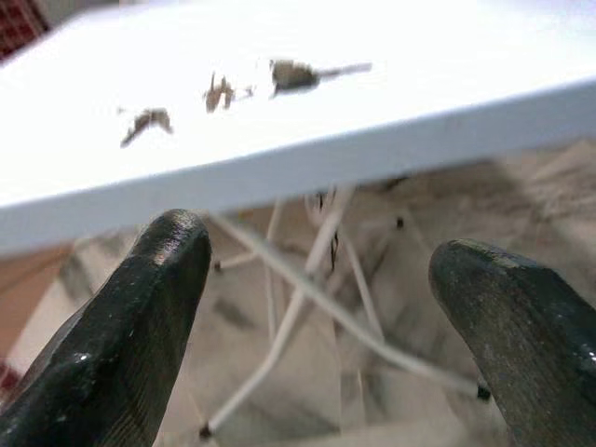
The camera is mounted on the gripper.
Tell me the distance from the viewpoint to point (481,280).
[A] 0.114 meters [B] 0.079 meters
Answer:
[B] 0.079 meters
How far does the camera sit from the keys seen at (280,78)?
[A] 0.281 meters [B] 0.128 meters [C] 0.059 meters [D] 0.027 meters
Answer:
[A] 0.281 meters
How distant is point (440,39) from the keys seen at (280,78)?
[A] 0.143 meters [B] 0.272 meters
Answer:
[A] 0.143 meters
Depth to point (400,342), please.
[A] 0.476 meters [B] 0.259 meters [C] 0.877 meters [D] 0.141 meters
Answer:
[C] 0.877 meters
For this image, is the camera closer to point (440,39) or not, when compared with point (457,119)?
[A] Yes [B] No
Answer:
[B] No
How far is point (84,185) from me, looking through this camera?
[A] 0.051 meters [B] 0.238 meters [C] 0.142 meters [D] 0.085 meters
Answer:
[B] 0.238 meters
